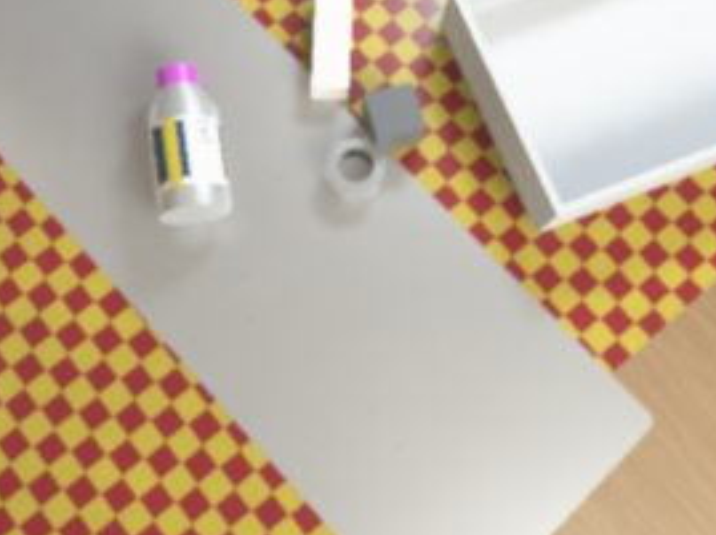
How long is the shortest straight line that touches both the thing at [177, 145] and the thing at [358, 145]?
67 mm
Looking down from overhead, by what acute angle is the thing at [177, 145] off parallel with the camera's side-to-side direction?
80 degrees
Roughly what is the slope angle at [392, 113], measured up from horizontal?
0 degrees
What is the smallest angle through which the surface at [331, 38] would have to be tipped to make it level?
0 degrees
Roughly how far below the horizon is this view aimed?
79 degrees
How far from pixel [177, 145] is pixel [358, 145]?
126 mm
